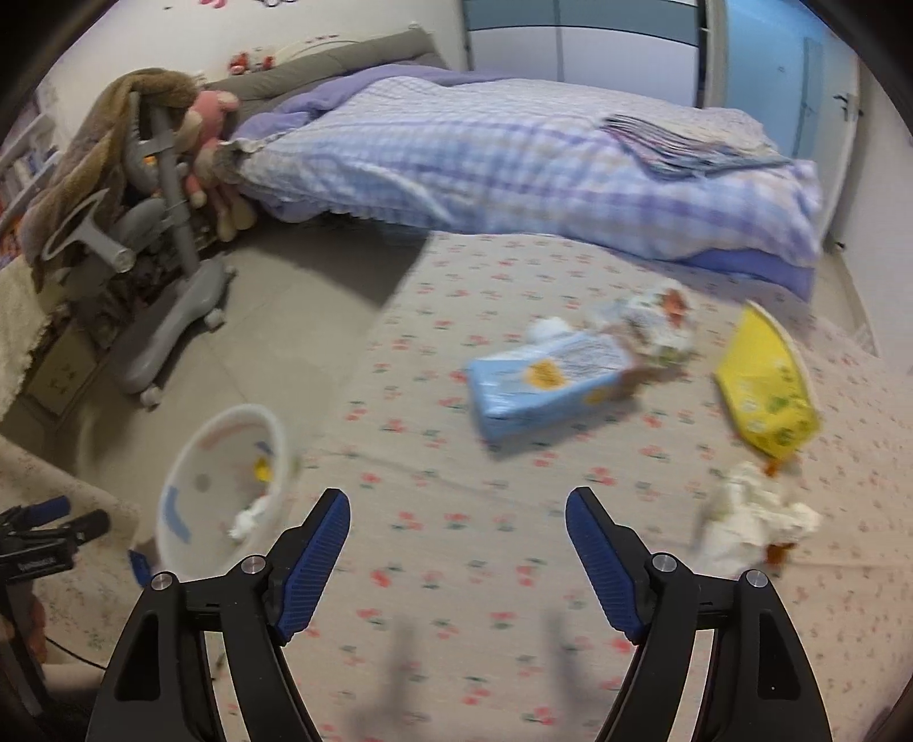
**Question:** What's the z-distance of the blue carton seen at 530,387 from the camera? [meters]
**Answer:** 0.219 m

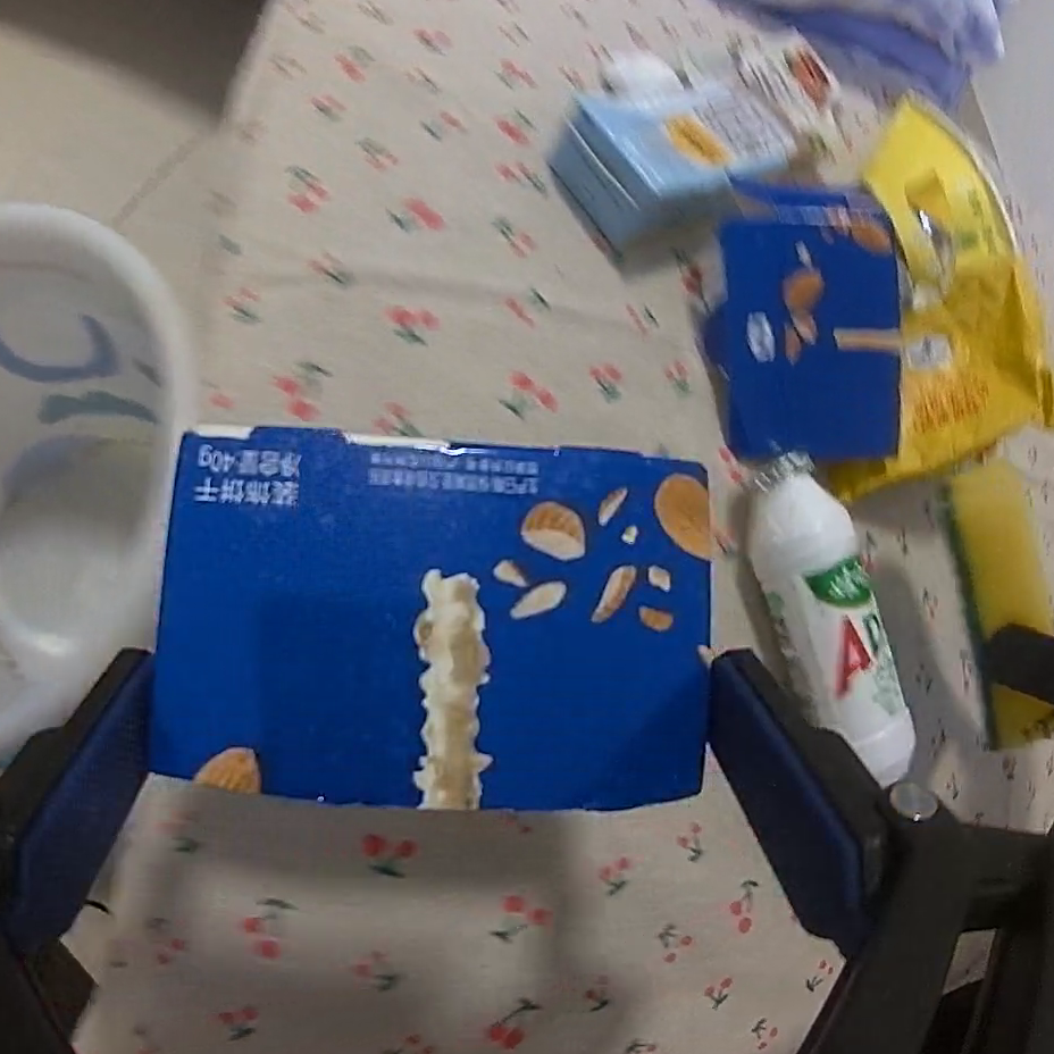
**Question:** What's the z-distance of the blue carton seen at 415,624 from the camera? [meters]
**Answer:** 0.103 m

